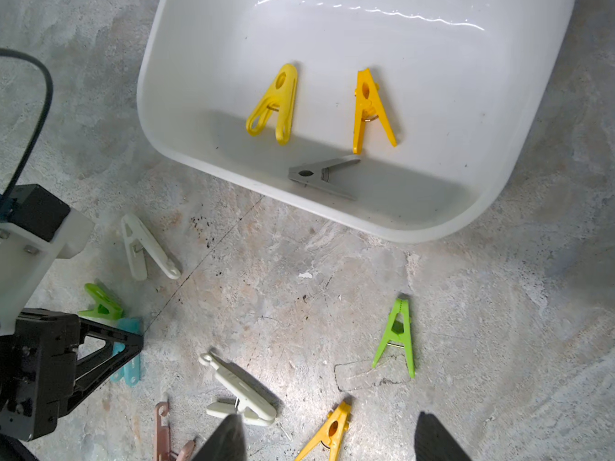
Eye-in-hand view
- Must the end effector translate rightward to align with the green pin at x=395, y=337? True or false?
- true
- How far forward until the jaws are level with the green pin at x=395, y=337?
- 10.4 centimetres
- In the wrist camera image, what side-to-side and up-down translation aligns the tool tip with the yellow clothespin at x=276, y=101?
- 3.9 centimetres left, then 8.2 centimetres up
- Would the hand remain short of the yellow clothespin at x=276, y=101 following a 10 centimetres forward move along its axis? True or false?
- true
